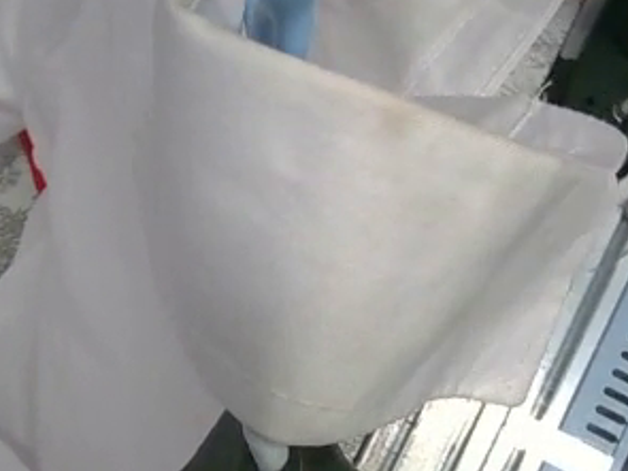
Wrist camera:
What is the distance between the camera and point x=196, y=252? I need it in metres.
0.102 metres
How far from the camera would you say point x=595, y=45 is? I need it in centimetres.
48.1 centimetres
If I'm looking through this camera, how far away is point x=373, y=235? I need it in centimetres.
10.0 centimetres
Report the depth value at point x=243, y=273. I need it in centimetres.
10.0 centimetres
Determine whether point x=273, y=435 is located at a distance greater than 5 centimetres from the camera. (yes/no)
yes
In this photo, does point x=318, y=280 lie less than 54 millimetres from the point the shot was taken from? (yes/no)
no
